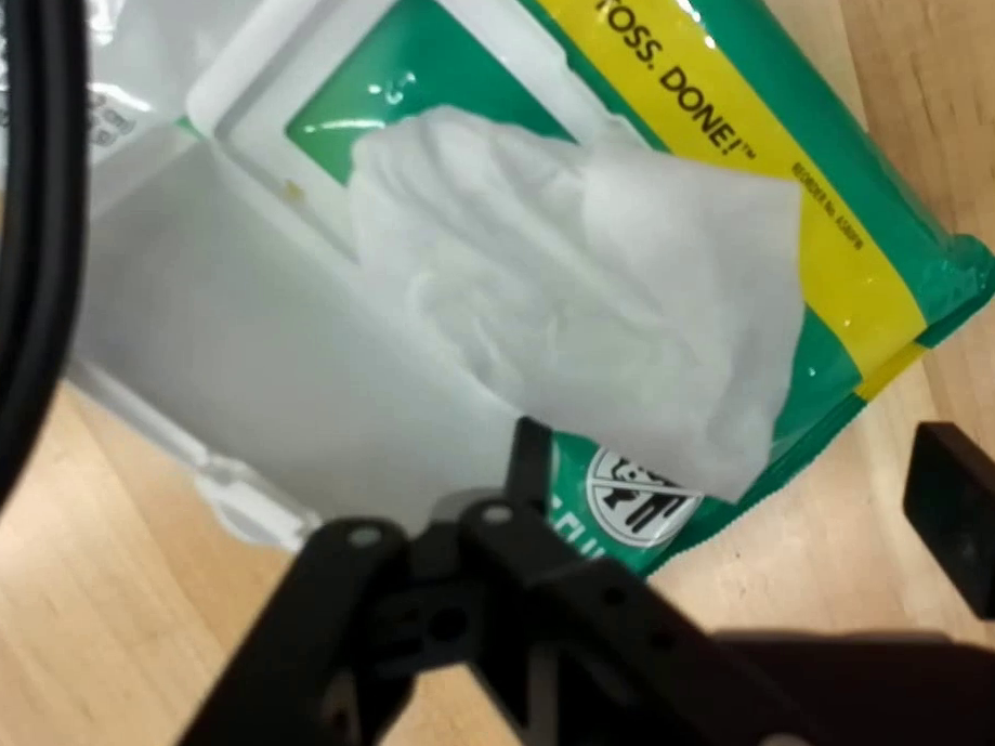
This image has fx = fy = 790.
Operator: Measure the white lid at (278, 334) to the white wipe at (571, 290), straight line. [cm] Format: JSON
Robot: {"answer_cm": 5.8}
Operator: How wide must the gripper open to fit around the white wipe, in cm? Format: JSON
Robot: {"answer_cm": 8.5}
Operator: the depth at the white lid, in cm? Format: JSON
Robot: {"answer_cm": 15.4}
